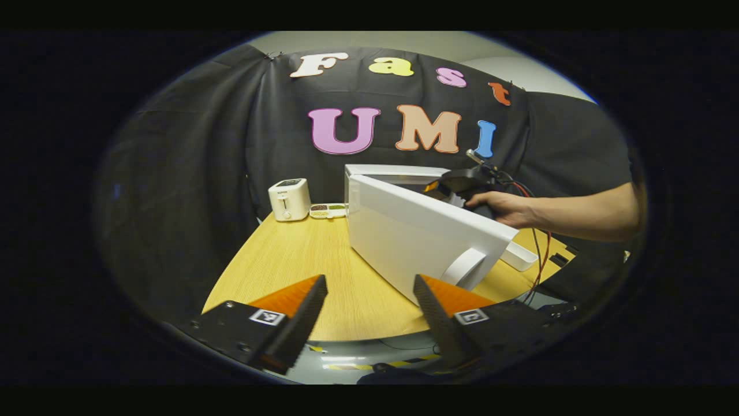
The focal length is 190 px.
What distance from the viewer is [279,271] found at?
38.8 cm

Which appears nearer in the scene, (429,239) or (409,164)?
(429,239)

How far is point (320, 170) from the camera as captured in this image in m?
0.789

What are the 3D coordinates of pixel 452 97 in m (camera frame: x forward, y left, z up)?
(0.690, -0.420, 0.650)

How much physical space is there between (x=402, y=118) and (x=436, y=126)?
0.173m

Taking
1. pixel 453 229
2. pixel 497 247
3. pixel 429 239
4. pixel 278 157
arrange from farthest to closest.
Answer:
pixel 278 157
pixel 429 239
pixel 453 229
pixel 497 247

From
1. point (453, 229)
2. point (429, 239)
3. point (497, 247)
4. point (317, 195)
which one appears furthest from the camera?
point (317, 195)

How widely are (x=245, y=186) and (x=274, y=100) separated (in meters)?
0.474

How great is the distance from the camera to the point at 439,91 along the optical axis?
0.669m

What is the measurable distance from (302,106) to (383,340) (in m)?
0.911

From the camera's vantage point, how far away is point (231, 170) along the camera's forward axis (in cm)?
61.8

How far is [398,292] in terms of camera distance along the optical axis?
35.4cm

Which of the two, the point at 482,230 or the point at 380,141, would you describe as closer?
the point at 482,230

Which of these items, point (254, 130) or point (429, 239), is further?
point (254, 130)

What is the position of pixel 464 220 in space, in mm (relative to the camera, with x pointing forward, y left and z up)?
(185, -106, -11)

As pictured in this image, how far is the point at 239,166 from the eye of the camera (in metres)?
0.657

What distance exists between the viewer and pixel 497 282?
344 mm

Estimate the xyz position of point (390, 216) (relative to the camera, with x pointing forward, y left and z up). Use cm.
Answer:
(30.8, -3.6, -0.9)

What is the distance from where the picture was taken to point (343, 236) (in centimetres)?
59.8

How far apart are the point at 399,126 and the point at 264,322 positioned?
84.6 cm

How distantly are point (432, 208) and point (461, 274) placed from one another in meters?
0.100

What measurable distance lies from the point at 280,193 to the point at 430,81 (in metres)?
0.890
